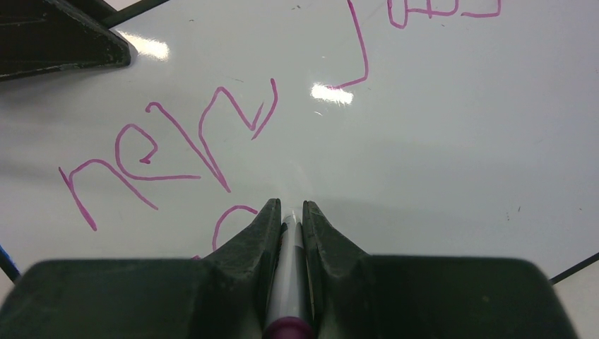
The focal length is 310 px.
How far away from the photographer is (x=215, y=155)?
183mm

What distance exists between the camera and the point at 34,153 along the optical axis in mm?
170

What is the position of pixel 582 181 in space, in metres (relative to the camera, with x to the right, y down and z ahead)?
(0.205, 0.009, 0.218)

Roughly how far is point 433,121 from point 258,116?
11.1 cm

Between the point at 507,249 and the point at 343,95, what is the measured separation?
16.3 centimetres

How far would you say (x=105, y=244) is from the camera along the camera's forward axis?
0.184 m

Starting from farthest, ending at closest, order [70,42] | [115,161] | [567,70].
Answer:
[567,70] > [115,161] > [70,42]

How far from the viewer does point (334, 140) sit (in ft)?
0.625

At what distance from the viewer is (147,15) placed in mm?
166

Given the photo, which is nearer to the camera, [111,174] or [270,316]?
[270,316]

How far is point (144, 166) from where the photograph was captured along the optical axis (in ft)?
0.588

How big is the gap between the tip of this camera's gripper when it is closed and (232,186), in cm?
5.3

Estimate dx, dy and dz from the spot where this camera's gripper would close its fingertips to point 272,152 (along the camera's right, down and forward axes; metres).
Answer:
(-0.012, -0.028, 0.038)

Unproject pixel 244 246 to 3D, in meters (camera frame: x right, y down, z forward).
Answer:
(-0.015, 0.022, 0.088)

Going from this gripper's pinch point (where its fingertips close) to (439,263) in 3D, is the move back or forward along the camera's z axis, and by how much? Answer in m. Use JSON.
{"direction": "back", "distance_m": 0.116}

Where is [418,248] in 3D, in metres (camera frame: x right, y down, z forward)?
(0.083, 0.054, 0.208)

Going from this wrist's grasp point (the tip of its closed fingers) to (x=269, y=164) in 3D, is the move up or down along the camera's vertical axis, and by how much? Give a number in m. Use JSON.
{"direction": "up", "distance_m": 0.021}

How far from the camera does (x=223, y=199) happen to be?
0.618 ft

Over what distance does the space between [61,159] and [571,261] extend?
351 mm

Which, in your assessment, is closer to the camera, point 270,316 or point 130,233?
point 270,316

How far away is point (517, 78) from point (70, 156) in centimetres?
28.1

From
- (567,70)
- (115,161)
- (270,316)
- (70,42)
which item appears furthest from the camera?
(567,70)

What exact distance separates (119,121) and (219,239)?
0.090m

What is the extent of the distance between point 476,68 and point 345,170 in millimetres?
107

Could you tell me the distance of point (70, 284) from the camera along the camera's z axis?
0.032m

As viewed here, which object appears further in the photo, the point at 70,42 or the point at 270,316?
the point at 70,42

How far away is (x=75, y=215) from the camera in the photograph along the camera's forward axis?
0.586 ft
